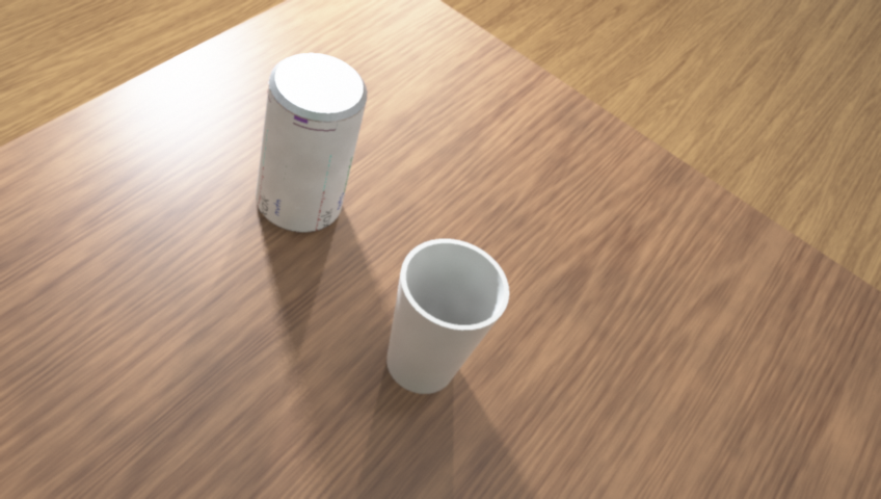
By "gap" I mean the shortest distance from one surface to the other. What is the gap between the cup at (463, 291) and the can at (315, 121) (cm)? 9.6cm
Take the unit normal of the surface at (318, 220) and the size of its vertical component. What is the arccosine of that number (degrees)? 90 degrees
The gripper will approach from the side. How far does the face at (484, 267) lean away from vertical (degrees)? 6 degrees
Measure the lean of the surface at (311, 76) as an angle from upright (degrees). 90 degrees
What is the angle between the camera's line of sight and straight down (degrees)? 41 degrees
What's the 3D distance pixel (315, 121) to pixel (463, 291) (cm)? 14.8cm
